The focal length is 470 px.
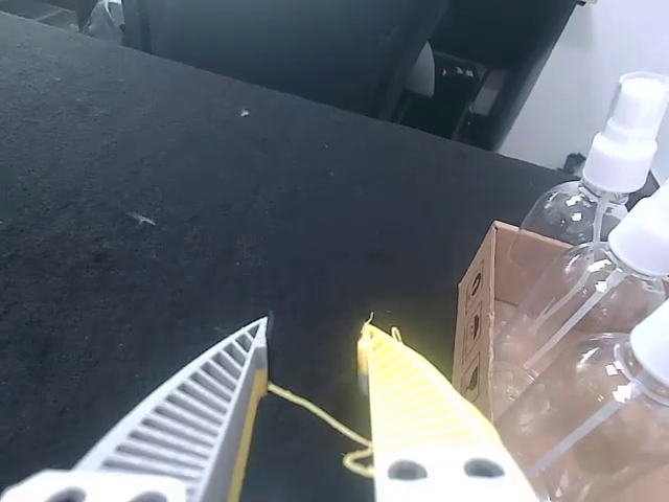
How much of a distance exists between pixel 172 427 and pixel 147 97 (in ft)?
1.200

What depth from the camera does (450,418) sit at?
8.7 cm

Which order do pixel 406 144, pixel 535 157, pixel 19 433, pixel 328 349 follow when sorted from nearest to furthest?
pixel 19 433, pixel 328 349, pixel 406 144, pixel 535 157

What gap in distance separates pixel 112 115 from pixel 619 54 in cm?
161.3

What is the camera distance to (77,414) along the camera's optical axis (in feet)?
0.642

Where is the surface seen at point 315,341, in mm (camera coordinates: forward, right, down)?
(243, -4, 49)

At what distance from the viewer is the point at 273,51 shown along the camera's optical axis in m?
0.743

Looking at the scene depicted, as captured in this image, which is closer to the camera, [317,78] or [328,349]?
[328,349]

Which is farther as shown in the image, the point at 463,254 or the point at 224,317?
the point at 463,254

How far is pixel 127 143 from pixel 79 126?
0.039 metres

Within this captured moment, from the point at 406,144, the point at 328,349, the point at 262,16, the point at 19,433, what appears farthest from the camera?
the point at 262,16

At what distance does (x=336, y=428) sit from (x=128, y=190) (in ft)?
0.658

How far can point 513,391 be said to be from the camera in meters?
0.234

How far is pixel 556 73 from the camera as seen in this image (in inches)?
63.05

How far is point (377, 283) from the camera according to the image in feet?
0.924

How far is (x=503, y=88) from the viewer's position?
1.560m

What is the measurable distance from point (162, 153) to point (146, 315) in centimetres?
15.1

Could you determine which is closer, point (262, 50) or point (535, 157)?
point (262, 50)

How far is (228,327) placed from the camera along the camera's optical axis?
0.243m

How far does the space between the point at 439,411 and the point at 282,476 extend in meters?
0.126

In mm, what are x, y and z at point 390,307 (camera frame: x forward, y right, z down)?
(270, 39, 36)

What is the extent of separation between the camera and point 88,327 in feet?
0.743

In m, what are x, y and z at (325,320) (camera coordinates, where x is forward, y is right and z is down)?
(0.254, 0.002, 0.040)
